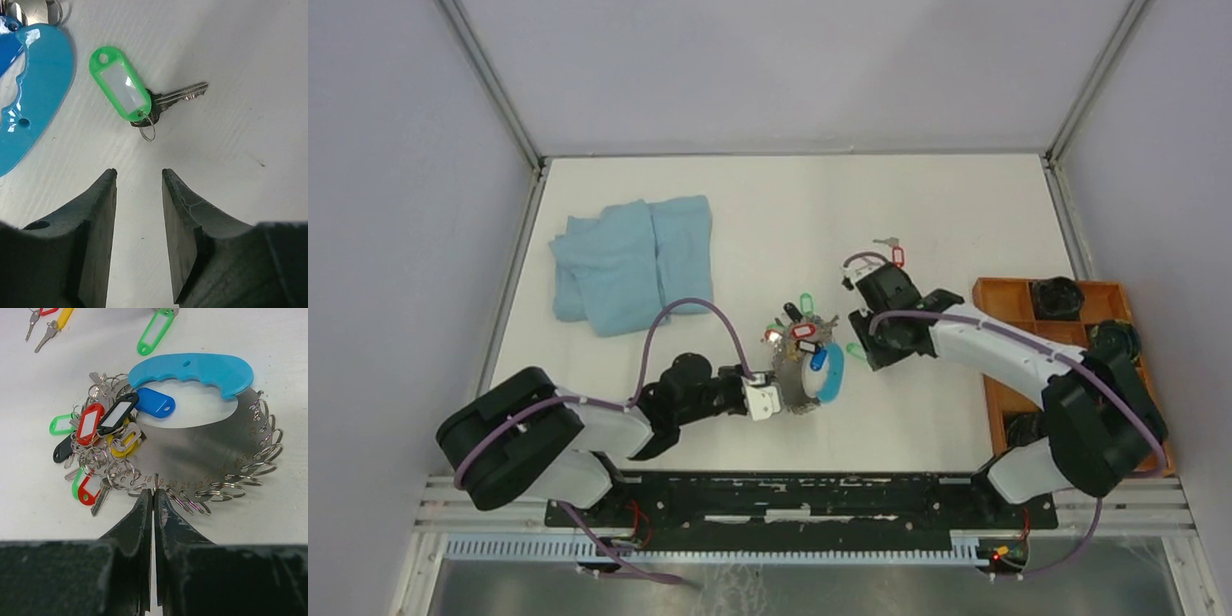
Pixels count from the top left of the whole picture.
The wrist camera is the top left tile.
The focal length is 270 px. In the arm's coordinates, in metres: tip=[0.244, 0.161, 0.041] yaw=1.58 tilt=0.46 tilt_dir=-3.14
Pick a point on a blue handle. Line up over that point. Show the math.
Blue handle: pixel (18, 108)
Where the gripper would land: (139, 146)
Offset right in the image ≈ -0.072 m
Offset up in the image ≈ 0.030 m
Image right, in the arm's axes = (cos(yaw), sin(yaw)) = (cos(1.58), sin(1.58)) = (-0.009, 1.000)
Image up, in the arm's axes = (-sin(yaw), cos(yaw)) = (-1.000, -0.009)
Move = offset right * image right + offset up * image up = -0.072 * (-0.009, 1.000) + 0.030 * (-1.000, -0.009) = (-0.029, -0.072) m
Goal = tip + move = (0.244, 0.161) + (-0.029, -0.072) = (0.215, 0.089) m
Distance to move = sqrt((-0.029)^2 + (-0.072)^2) = 0.078 m
Lined up already (within 0.02 m)? 0.078 >= 0.02, so no
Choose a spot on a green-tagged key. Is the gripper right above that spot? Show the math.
Green-tagged key: pixel (122, 93)
Where the gripper would land: (139, 146)
Offset right in the image ≈ -0.011 m
Offset up in the image ≈ 0.037 m
Image right, in the arm's axes = (cos(yaw), sin(yaw)) = (cos(1.58), sin(1.58)) = (-0.009, 1.000)
Image up, in the arm's axes = (-sin(yaw), cos(yaw)) = (-1.000, -0.009)
Move = offset right * image right + offset up * image up = -0.011 * (-0.009, 1.000) + 0.037 * (-1.000, -0.009) = (-0.037, -0.011) m
Goal = tip + move = (0.244, 0.161) + (-0.037, -0.011) = (0.207, 0.150) m
Distance to move = sqrt((-0.037)^2 + (-0.011)^2) = 0.039 m
Lined up (within 0.02 m)? 0.039 >= 0.02, so no
